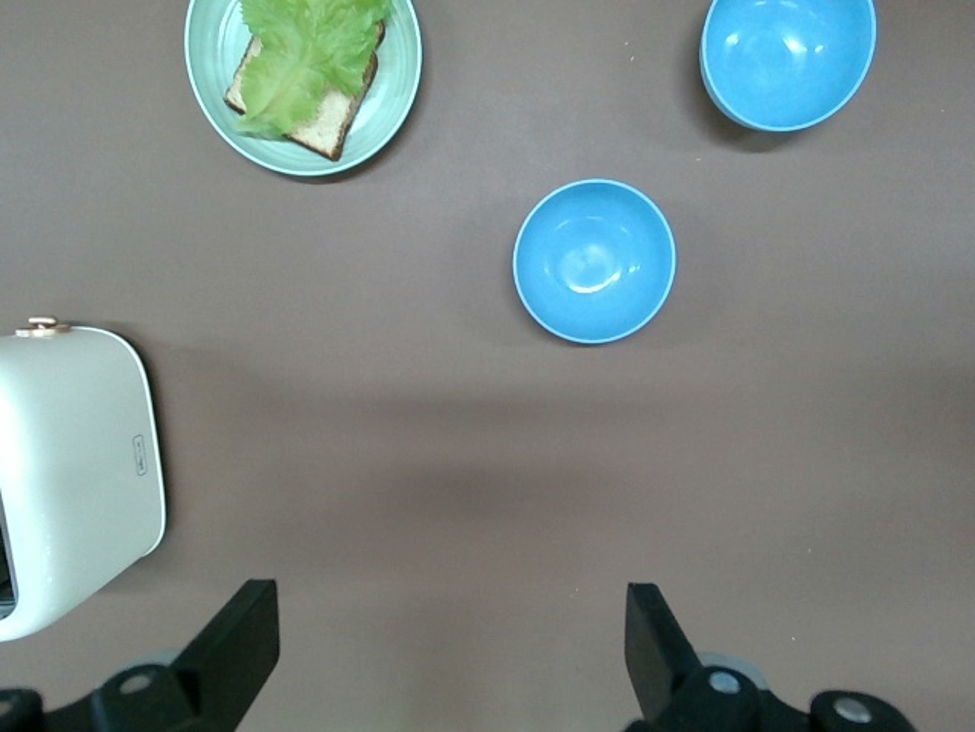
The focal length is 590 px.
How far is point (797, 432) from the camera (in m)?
0.561
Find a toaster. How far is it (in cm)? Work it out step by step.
Location: (83, 502)
Edge pixels: (83, 327), (83, 600)
Span in the image = 600 - 327 = 273 px
Real span: about 23.2 cm
Distance from the camera = focal length * real span / span in the image = 590 * 23.2 / 273 = 50.1 cm
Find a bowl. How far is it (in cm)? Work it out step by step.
Location: (594, 263)
Edge pixels: (594, 179), (594, 343)
Span in the image = 343 - 179 = 164 px
Real span: about 13.7 cm
Distance from the camera = focal length * real span / span in the image = 590 * 13.7 / 164 = 49.3 cm
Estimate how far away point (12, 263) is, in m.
0.545
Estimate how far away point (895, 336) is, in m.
0.543
